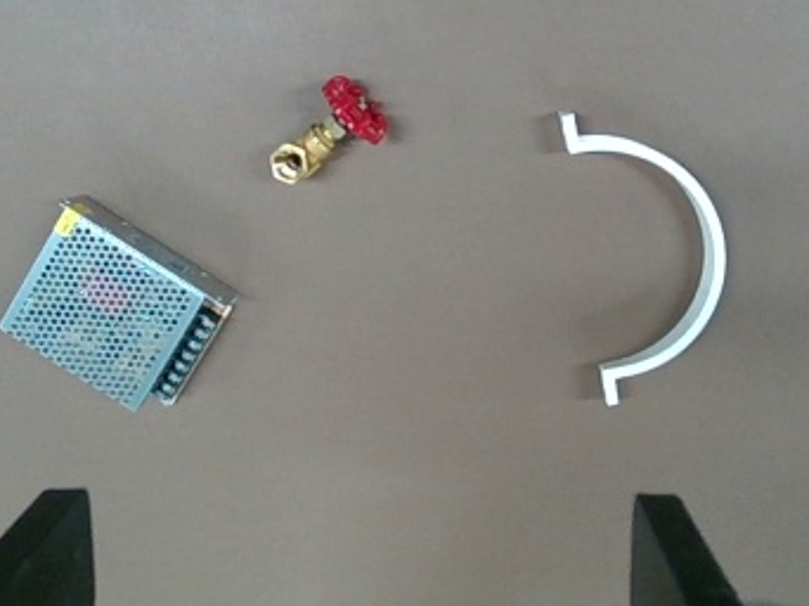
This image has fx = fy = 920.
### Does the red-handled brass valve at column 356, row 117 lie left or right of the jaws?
left

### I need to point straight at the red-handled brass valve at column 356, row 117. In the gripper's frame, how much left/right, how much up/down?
3.0cm left, 7.6cm up

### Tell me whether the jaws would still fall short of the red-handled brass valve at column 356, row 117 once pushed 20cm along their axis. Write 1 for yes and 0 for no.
1

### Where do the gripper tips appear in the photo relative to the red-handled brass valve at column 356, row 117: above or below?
below

